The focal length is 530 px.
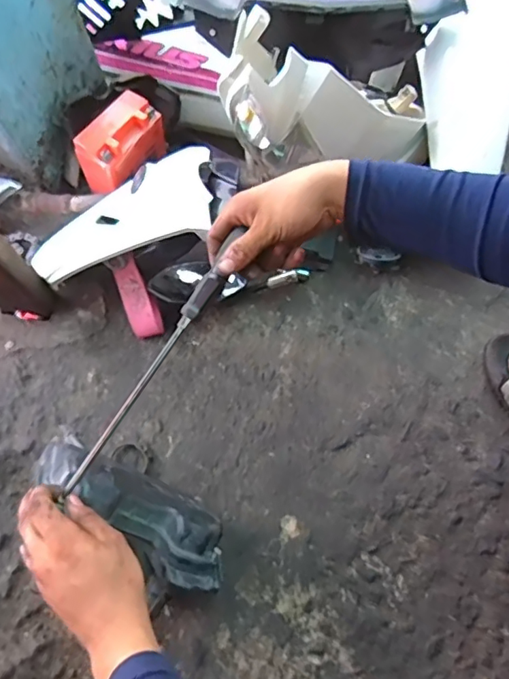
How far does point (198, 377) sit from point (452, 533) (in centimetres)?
38.0

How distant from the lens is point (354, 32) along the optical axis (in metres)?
0.678

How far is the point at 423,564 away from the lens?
2.089 ft

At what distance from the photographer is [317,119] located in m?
0.610

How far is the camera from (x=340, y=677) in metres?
0.596

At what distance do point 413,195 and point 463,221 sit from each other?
47 millimetres

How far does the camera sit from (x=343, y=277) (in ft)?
2.553

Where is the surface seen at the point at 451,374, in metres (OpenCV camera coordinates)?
(0.271, 0.048, 0.725)

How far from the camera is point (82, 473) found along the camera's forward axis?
0.485 meters

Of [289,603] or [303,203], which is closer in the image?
[303,203]

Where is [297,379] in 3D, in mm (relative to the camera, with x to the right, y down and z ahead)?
(58, 55, 723)

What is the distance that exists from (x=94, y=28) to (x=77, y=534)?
70.7cm

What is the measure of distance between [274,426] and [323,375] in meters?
0.099

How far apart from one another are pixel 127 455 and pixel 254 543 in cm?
19.7

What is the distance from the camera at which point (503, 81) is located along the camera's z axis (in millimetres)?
747

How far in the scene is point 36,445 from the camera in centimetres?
70.1

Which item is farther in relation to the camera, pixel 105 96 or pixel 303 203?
pixel 105 96

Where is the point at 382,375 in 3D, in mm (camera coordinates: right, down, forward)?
(177, 49, 726)

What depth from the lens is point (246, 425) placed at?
27.75 inches

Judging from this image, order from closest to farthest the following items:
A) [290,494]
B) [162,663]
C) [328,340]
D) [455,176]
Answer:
[162,663]
[455,176]
[290,494]
[328,340]

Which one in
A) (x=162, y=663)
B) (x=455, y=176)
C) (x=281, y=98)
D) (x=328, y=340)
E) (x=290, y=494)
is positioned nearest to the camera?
(x=162, y=663)

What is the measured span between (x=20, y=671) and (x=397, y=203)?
668 millimetres

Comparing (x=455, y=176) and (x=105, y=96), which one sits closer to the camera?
(x=455, y=176)
